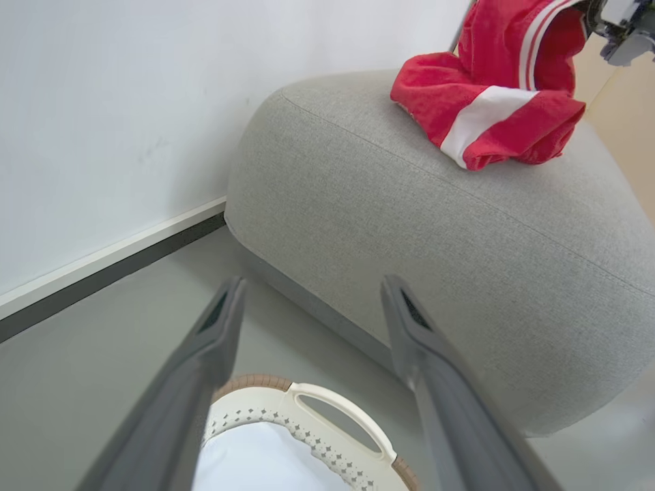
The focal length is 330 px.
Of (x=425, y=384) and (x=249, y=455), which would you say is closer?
(x=425, y=384)

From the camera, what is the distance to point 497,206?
0.354m

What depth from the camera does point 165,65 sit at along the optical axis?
0.404 m

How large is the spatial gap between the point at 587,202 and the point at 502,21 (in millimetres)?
212

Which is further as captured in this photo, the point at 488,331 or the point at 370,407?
the point at 370,407

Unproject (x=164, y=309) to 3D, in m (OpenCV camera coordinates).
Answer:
(-0.253, 0.100, 0.495)

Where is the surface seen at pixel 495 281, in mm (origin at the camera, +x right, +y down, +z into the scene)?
(171, 38, 350)

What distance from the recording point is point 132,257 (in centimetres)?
50.7

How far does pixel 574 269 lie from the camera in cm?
33.3

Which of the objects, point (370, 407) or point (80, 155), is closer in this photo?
point (80, 155)

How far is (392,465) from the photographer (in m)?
0.289

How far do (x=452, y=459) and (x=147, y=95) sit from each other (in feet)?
1.575

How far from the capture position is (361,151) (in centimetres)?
38.9

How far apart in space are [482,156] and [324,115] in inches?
7.28

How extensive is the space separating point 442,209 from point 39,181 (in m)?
0.439

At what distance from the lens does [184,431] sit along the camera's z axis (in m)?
0.061

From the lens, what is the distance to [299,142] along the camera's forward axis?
41.1 cm

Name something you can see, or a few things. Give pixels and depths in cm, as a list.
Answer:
- basket [339,409]: 30.2 cm
- grey seat [449,251]: 36.2 cm
- dark baseboard [46,300]: 40.7 cm
